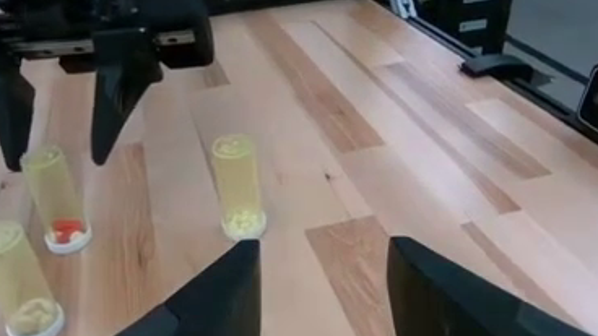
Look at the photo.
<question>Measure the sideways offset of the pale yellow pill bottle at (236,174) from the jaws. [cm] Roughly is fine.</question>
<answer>4 centimeters left</answer>
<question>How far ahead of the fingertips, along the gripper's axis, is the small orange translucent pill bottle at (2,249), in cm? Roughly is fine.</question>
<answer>11 centimeters</answer>
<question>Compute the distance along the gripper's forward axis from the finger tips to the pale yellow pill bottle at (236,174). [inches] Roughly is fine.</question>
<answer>7 inches</answer>
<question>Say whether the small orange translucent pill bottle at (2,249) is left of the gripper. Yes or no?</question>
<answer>yes</answer>
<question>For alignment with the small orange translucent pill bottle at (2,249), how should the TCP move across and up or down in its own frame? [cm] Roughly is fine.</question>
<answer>13 centimeters left; 6 centimeters down</answer>
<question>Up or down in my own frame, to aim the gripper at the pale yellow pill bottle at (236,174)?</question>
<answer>down</answer>
